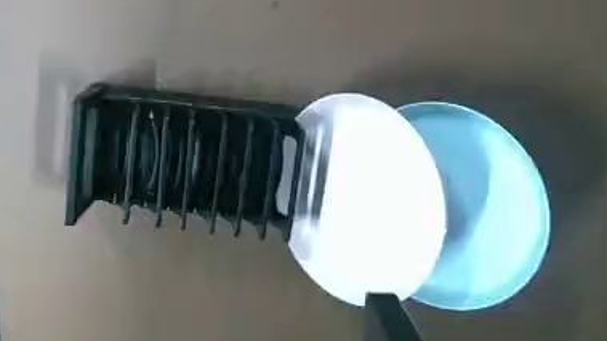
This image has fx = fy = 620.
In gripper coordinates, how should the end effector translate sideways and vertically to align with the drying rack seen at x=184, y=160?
2.7 centimeters to the left / 7.2 centimeters down
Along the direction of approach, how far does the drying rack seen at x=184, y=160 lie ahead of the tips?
43.3 centimeters
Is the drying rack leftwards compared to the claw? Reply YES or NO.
YES
